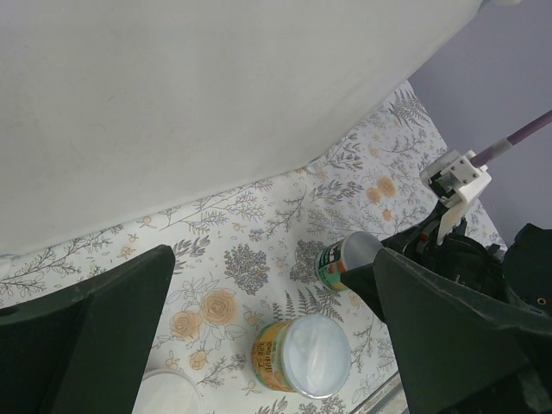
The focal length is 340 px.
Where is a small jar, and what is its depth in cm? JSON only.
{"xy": [302, 354], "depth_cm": 31.1}
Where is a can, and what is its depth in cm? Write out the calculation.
Location: (354, 252)
Opposite edges: (322, 282), (369, 233)
Apparent size = sqrt((369 - 322)**2 + (282 - 233)**2) = 68 px
True size ~ 8.9 cm
Distance from the camera = focal length * true size / apparent size = 340 * 8.9 / 68 = 44.5 cm
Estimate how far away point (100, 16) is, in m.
0.13
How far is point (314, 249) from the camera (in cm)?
46.7
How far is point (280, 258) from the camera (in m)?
0.44
